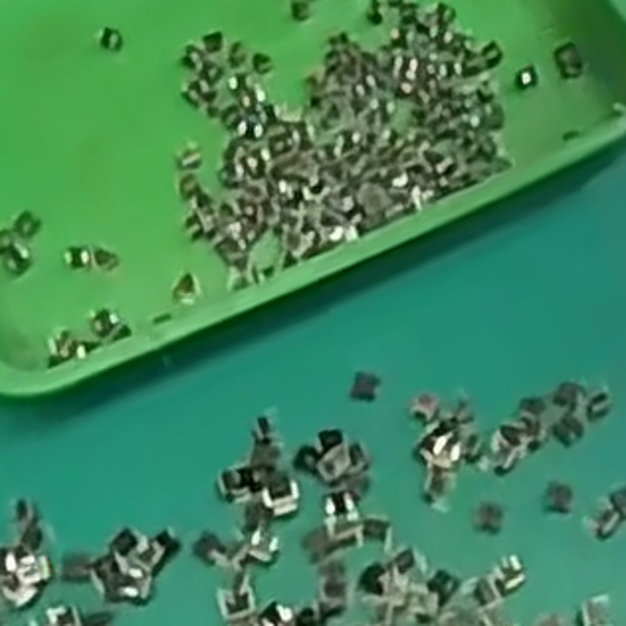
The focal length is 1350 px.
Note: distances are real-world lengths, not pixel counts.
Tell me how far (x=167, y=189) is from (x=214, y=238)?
0.070 feet

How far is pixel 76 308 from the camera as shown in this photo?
0.359 meters

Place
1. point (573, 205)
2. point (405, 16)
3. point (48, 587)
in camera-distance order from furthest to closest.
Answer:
point (405, 16), point (573, 205), point (48, 587)

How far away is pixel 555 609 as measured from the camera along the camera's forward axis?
0.314 meters

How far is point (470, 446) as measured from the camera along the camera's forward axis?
33.7cm

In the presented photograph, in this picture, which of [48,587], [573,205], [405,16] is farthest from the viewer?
[405,16]

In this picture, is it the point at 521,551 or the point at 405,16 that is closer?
the point at 521,551

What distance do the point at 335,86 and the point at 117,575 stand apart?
0.501ft

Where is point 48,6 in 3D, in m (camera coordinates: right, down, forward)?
(-0.080, -0.093, 0.405)

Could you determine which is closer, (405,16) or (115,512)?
(115,512)

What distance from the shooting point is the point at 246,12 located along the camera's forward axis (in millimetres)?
403

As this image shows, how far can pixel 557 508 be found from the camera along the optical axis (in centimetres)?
32.9

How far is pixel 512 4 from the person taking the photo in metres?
0.405

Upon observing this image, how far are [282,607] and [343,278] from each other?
0.088m

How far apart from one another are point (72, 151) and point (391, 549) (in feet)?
0.484

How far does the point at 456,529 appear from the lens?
1.070 ft

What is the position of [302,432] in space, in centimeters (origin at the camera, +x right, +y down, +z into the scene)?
(-0.3, 3.0, 34.2)

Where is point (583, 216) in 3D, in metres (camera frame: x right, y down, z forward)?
(0.073, -0.026, 0.360)

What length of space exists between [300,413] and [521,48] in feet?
0.441

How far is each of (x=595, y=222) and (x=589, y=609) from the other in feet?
0.340

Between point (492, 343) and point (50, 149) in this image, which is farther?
point (50, 149)

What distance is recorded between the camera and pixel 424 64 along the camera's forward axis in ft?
1.290

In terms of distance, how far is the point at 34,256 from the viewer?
1.200ft
